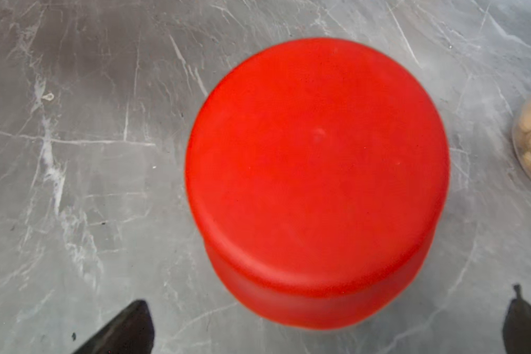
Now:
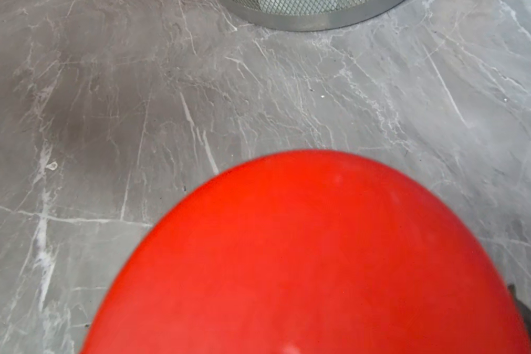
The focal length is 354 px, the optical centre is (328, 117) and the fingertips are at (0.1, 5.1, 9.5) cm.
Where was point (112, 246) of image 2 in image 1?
[119, 161]
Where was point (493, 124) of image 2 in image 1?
[440, 65]
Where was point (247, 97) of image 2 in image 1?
[233, 40]
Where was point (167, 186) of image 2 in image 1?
[165, 113]
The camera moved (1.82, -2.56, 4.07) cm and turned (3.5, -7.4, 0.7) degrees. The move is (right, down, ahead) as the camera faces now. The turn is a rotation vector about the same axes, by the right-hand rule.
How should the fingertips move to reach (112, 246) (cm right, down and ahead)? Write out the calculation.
Same point in image 1: (119, 161)
Lens distortion: small
With the camera's turn undone = (119, 161) rotated by (-3.5, 7.4, -0.7) degrees = (176, 182)
Parallax in x = 176 - 112 = 64 px
Pixels from centre = 176 - 328 = -152 px
Depth = (focal length * move right - pixels from centre * move ahead) / parallax = (354 * 1.82 - (-152) * 4.07) / 64 = (644.28 - (-618.64)) / 64 = 1262.92 / 64 = 19.7 cm
Right of the camera ~ -12.0 cm
Down from the camera ~ 6.7 cm
Offset = (right, down, depth) - fingertips = (-12.0, 6.7, 19.7) - (0.1, 5.1, 9.5) = (-12.1, 1.6, 10.2) cm
Between the fingers? no
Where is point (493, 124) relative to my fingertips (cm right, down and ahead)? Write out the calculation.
Same point in image 1: (440, 65)
Lens distortion: small, but non-square pixels can throw off triangulation
Depth ~ 21.2 cm
Right of the camera = (x - centre x) * depth / focal length = (493 - 328) * 21.2 / 354 = 9.9 cm
Down from the camera = (y - centre y) * depth / focal length = (124 - 117) * 21.2 / 354 = 0.4 cm
Offset = (right, down, depth) - fingertips = (9.9, 0.4, 21.2) - (0.1, 5.1, 9.5) = (9.8, -4.7, 11.7) cm
Between the fingers? no
